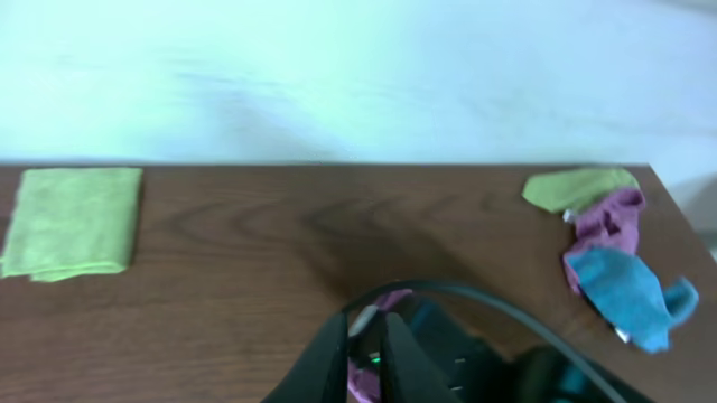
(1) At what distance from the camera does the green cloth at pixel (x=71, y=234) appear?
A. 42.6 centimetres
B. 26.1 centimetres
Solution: A
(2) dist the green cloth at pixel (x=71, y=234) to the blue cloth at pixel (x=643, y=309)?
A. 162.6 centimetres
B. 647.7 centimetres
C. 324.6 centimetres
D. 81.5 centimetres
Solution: D
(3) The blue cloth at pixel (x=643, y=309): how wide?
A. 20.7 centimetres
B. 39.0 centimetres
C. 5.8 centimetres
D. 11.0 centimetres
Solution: D
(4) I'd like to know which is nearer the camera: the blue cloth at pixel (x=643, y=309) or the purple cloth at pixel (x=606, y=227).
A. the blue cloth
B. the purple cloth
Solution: A
